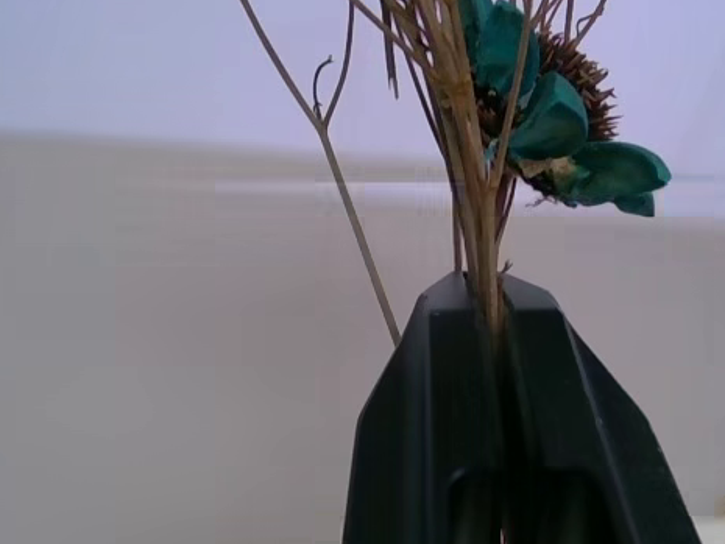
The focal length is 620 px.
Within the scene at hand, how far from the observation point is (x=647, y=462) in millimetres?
65

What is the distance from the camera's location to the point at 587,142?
10.1 cm

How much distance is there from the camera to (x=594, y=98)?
0.367 feet

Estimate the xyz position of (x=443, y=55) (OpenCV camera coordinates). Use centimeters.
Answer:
(1.2, -3.3, 9.1)

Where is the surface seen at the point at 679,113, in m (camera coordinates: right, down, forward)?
(0.349, -0.176, 0.645)

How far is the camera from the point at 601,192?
104 millimetres

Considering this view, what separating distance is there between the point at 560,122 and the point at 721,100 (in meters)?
0.68

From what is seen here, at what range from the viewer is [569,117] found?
0.09 meters

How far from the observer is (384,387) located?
0.243 feet

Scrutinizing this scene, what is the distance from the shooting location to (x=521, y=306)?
0.259 feet

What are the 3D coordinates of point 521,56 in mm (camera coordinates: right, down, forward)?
(25, -34, 94)

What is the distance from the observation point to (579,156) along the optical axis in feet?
0.34

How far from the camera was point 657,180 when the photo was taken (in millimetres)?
101
